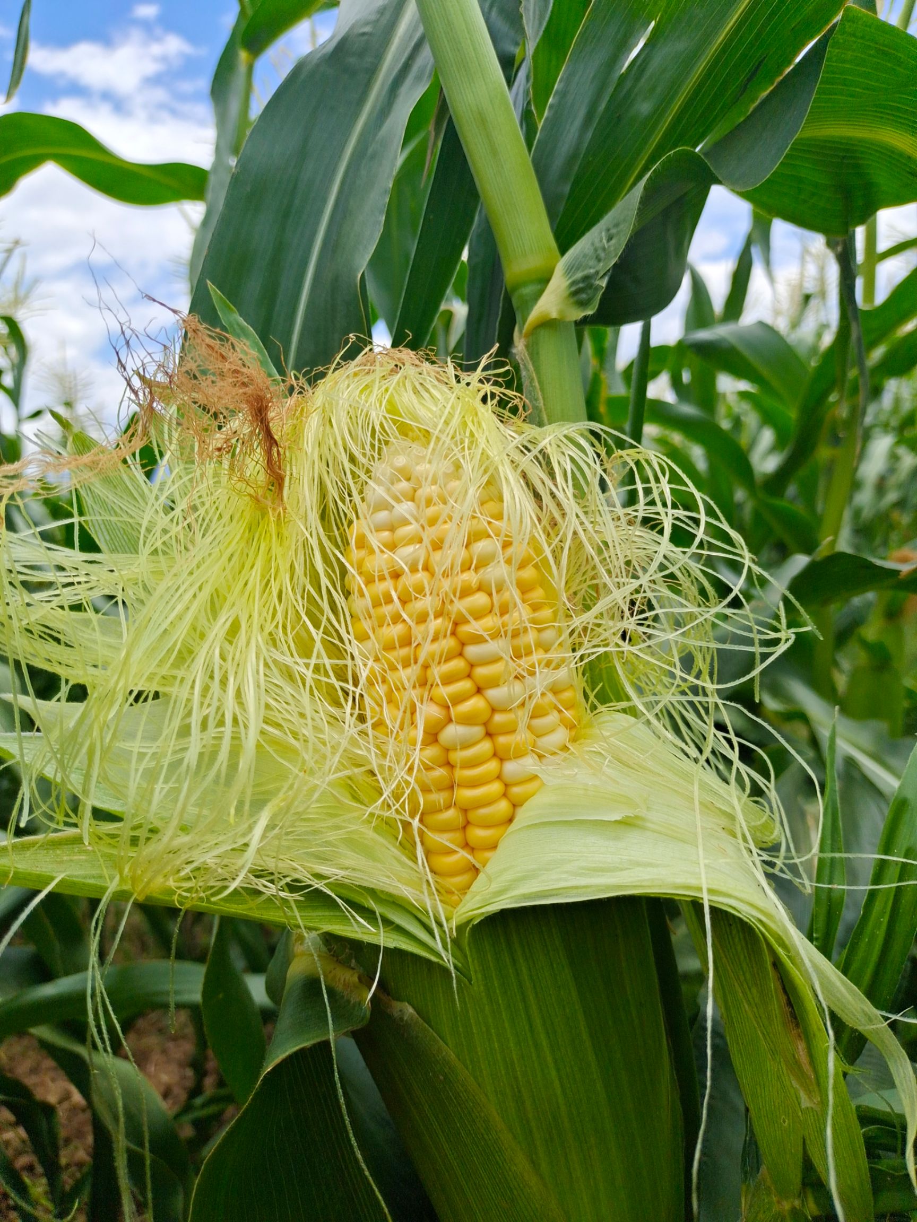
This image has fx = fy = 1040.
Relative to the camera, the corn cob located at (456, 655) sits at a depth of 24 centimetres.
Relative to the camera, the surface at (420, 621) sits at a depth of 24 centimetres.
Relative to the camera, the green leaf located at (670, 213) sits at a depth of 27 centimetres.
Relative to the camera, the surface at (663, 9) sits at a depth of 27 centimetres.
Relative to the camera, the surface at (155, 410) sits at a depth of 27 centimetres.
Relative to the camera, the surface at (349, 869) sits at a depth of 23 centimetres.
